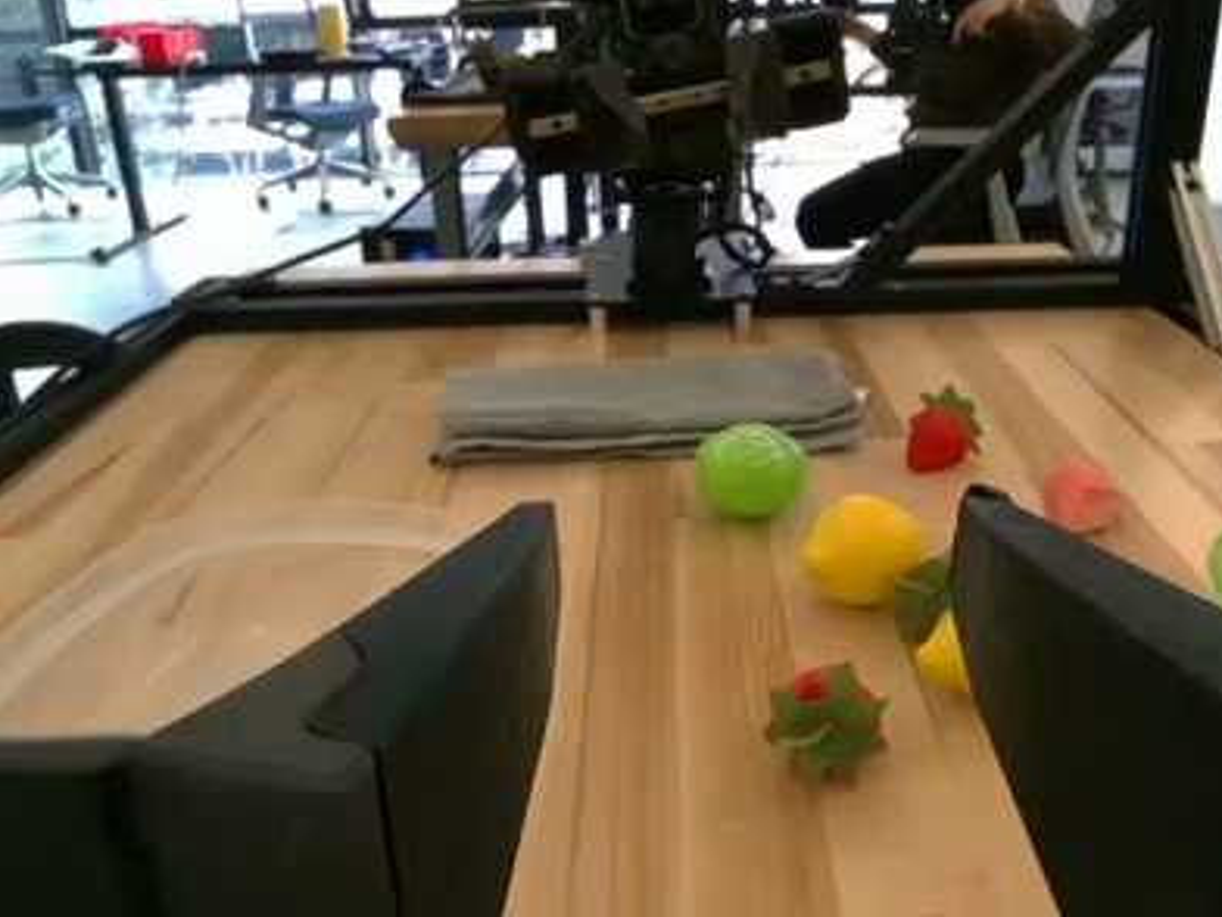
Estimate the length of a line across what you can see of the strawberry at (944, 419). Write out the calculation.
Actual size: about 4.2 cm
Edges: (944, 388), (944, 469)
Size in the image = 469 - 388 = 81 px
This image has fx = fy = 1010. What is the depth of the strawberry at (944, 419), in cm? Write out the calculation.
Distance from the camera = focal length * actual size / size in the image = 1010 * 4.2 / 81 = 52.4 cm
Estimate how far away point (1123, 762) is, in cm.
7.3
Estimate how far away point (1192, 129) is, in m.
0.722
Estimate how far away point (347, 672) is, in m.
0.067
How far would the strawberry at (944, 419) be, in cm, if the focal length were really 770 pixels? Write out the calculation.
Distance from the camera = focal length * actual size / size in the image = 770 * 4.2 / 81 = 39.9 cm
